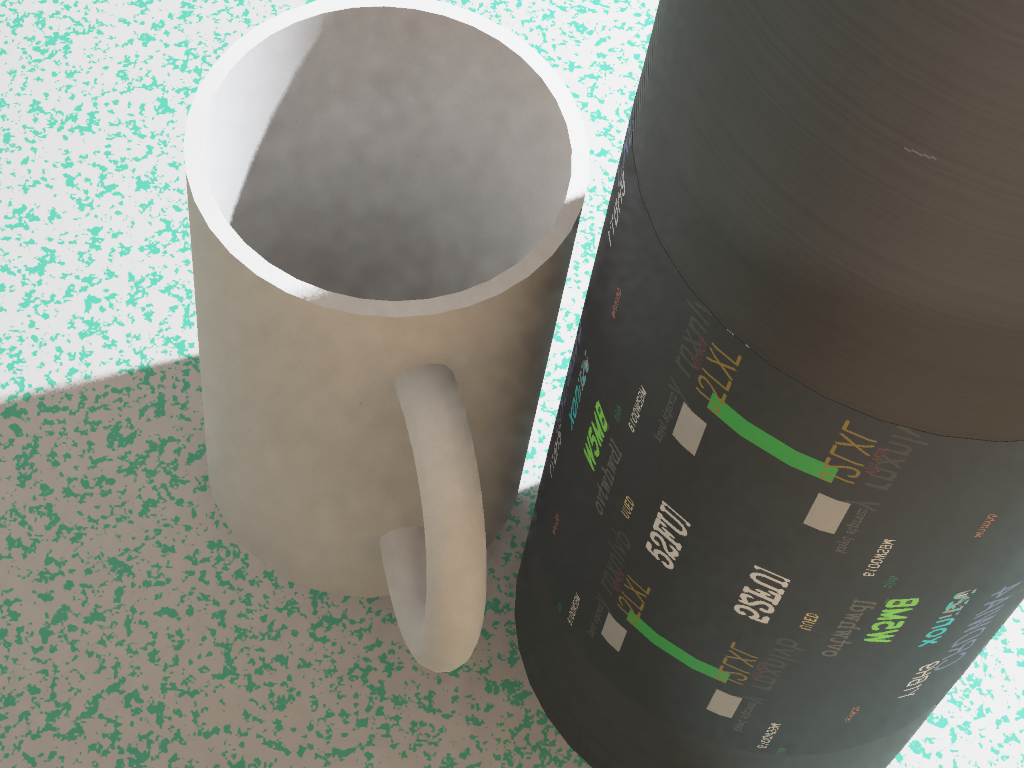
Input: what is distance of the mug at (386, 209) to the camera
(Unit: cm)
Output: 38.0 cm
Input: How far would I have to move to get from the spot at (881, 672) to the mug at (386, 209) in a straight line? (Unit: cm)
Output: 13.9 cm
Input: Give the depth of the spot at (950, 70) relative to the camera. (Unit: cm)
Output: 18.7 cm
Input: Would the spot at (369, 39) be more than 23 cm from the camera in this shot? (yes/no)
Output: Yes
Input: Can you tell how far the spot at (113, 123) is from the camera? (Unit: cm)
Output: 44.2 cm
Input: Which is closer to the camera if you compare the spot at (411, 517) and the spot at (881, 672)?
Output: The spot at (881, 672)
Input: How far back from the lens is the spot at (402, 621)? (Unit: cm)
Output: 35.3 cm
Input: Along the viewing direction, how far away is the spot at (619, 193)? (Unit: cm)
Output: 26.6 cm
